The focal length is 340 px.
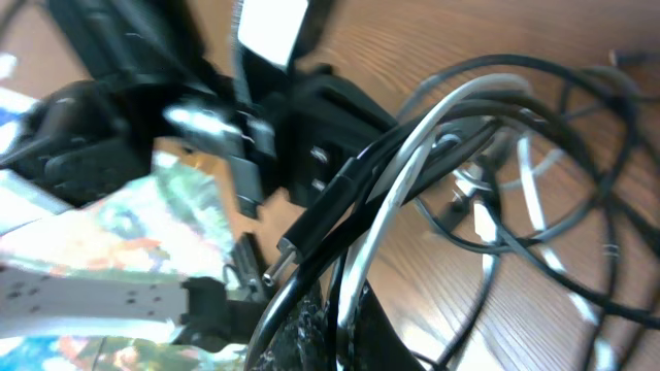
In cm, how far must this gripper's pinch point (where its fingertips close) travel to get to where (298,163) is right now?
10.2

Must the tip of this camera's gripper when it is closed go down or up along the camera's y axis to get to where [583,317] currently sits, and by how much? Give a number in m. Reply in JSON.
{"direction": "down", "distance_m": 0.077}

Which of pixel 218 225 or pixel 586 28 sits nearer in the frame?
pixel 586 28

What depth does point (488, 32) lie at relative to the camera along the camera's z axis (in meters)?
0.44

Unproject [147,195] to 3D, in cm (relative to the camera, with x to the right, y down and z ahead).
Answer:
(-51.8, 3.3, 96.5)

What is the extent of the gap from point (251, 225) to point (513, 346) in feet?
1.75

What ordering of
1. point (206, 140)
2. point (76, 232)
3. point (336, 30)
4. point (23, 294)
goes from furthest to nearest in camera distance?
1. point (76, 232)
2. point (336, 30)
3. point (23, 294)
4. point (206, 140)

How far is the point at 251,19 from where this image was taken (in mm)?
149

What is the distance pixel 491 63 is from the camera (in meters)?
0.42

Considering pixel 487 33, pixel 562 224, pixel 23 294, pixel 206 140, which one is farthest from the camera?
pixel 487 33

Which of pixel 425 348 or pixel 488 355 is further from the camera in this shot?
pixel 425 348

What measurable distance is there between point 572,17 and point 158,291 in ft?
1.92

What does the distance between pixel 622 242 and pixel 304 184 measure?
274 mm

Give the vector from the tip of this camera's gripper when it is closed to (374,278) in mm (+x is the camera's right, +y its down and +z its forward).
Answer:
(63, 89, 344)

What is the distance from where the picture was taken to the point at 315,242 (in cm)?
8.4

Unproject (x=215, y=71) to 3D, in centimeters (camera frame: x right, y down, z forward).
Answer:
(-7.1, -7.1, 21.2)

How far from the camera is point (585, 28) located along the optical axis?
1.151ft

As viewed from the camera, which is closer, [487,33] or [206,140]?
[206,140]

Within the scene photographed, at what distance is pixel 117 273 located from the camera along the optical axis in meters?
1.05

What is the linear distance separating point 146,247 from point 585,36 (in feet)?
3.78

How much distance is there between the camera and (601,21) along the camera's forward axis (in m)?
0.34

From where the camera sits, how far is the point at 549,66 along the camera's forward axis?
0.36 meters

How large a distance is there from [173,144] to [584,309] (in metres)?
0.35

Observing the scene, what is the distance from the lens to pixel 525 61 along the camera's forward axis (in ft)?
1.27

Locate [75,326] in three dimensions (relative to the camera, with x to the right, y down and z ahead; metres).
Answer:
(-0.262, 0.149, 0.346)

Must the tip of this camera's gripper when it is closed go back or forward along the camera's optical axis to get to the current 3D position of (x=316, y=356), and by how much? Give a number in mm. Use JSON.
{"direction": "back", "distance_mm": 39}

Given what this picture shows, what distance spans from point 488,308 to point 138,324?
38.5 centimetres
